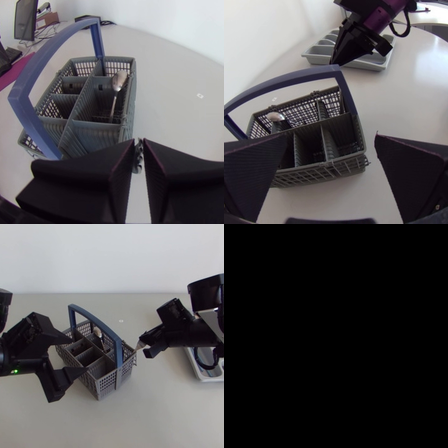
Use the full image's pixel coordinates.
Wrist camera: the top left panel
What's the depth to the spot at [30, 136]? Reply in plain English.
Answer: The camera is separated from the spot at [30, 136] by 4.7 inches.
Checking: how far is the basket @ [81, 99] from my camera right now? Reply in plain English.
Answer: In this image, the depth of the basket @ [81, 99] is roughly 8.7 inches.
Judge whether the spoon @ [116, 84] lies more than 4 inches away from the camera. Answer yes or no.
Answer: yes
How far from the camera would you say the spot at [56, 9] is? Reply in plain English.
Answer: The camera sees the spot at [56, 9] at a depth of 64.6 inches.
